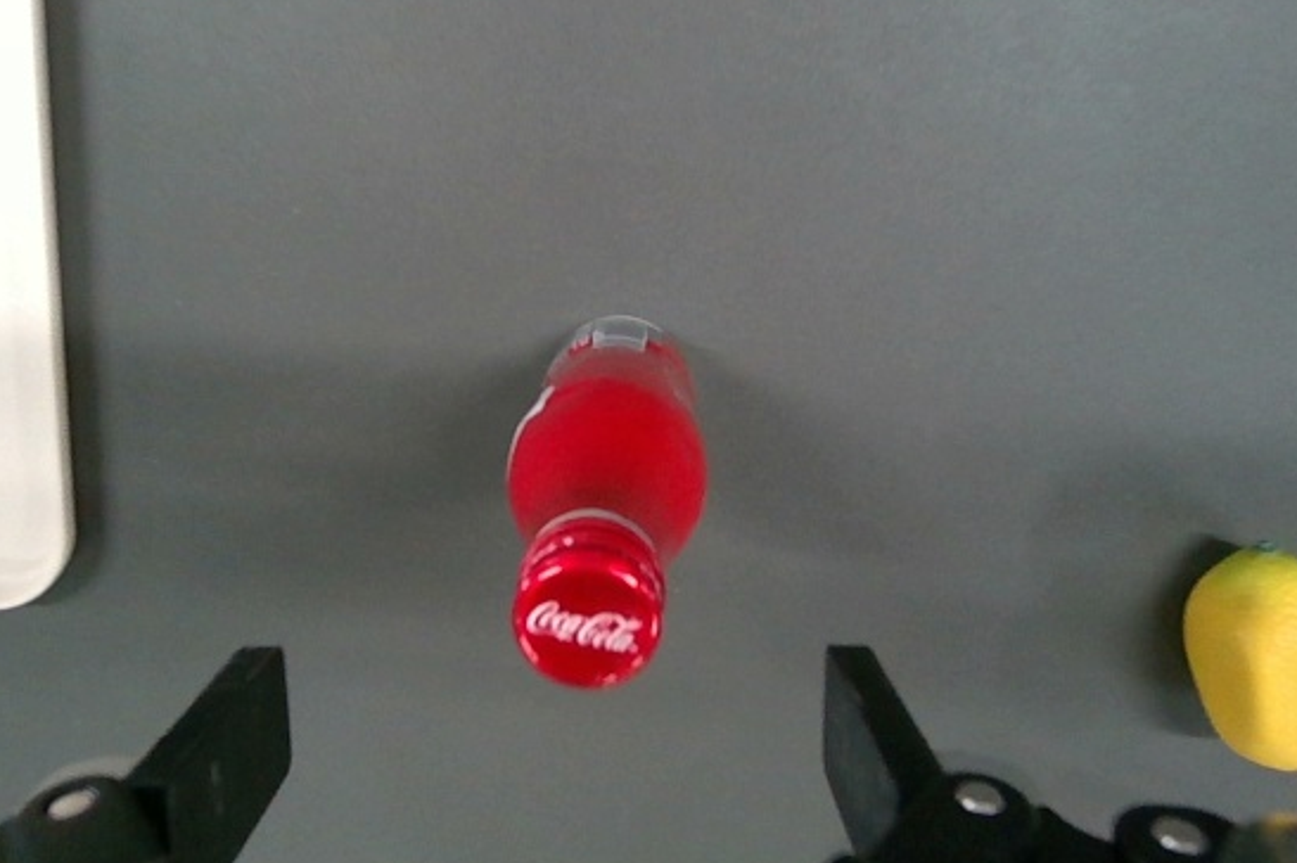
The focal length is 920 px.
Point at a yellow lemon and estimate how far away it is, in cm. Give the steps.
Pixel: (1264, 619)
Edge pixels: (1267, 544), (1267, 764)
Span in pixels = 764 - 544 = 220 px
True span ≈ 7.4 cm
Distance = focal length × true span / span in pixels = 920 × 7.4 / 220 = 30.9 cm
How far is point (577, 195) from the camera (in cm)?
30.1
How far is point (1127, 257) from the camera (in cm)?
30.1
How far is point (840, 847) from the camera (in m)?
0.349
